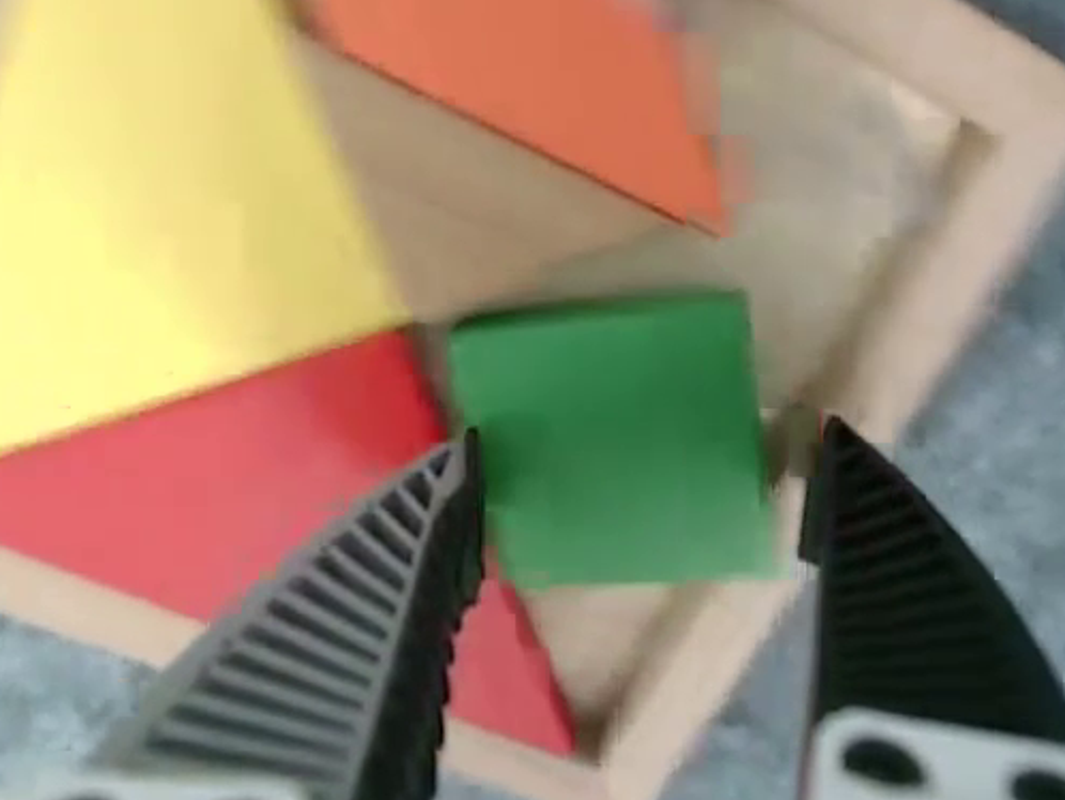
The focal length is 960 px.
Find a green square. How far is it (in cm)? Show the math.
Pixel: (614, 478)
Edges: (596, 300), (621, 584)
Size in pixels = √((621 - 596)² + (584 - 300)²) = 285 px
True size ≈ 3.7 cm
Depth = focal length · true size / size in pixels = 960 · 3.7 / 285 = 12.5 cm
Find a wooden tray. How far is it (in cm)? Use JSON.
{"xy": [927, 41], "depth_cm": 10.6}
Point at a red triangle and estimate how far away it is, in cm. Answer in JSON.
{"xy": [199, 469], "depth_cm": 12.2}
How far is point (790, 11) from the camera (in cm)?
10.6
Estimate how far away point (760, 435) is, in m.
0.118
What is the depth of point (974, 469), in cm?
13.6
